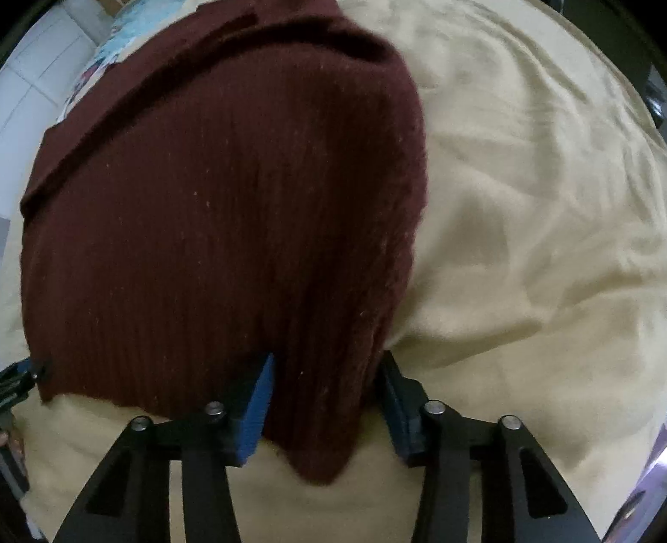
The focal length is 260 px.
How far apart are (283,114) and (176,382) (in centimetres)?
14.7

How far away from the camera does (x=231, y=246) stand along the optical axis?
111 millimetres

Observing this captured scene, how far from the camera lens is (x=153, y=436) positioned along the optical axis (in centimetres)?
5.6

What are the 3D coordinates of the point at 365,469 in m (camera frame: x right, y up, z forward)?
(0.013, -0.079, 0.083)

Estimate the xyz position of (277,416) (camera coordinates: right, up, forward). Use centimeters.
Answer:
(-2.5, -6.3, 10.1)

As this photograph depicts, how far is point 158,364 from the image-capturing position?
0.373 ft

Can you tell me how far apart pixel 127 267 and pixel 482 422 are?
18.8 cm

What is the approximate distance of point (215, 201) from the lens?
0.12m

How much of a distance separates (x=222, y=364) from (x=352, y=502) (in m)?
0.09

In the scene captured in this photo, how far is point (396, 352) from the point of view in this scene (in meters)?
0.10

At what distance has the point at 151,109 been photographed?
0.14 metres

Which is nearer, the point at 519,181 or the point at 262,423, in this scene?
the point at 262,423

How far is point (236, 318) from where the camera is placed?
0.11 metres

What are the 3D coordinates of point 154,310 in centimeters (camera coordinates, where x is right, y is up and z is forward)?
(-9.5, -1.9, 11.6)

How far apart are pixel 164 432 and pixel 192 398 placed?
0.06m

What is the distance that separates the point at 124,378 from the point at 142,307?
52 millimetres

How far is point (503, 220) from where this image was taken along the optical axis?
3.95 inches

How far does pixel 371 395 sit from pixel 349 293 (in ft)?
0.14

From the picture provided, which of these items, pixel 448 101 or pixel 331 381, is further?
pixel 448 101

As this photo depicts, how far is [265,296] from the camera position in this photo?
0.11 metres

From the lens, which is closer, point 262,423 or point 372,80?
point 262,423
